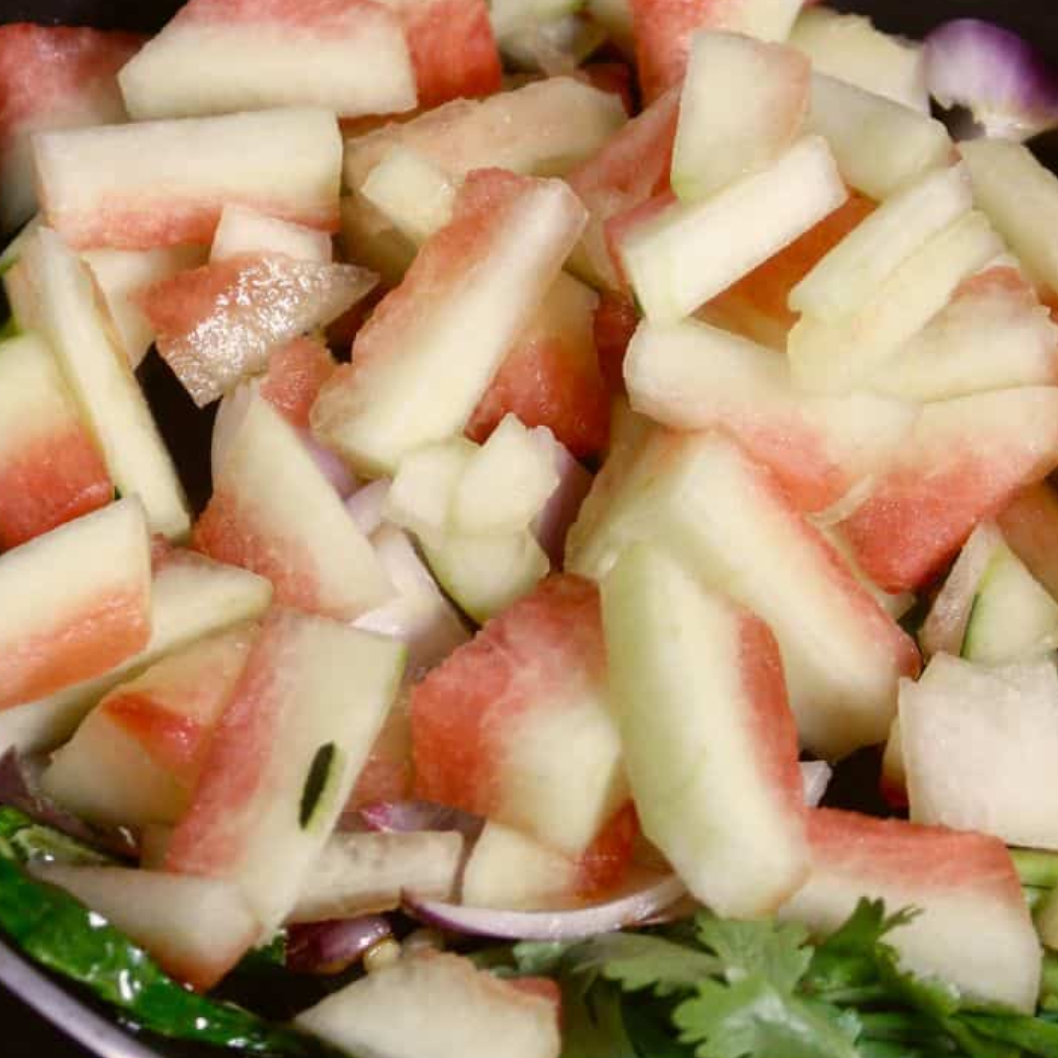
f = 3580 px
max dimension of the onion skin piece @ <557, 924>: 0.034 m
farther one between the purple onion slice @ <996, 79> and the onion skin piece @ <557, 924>: the purple onion slice
spatial distance the reddish pink watermelon piece @ <236, 759> to the onion skin piece @ <557, 924>: 0.045 m
camera-to-reddish pink watermelon piece @ <236, 759> distance: 0.447 m
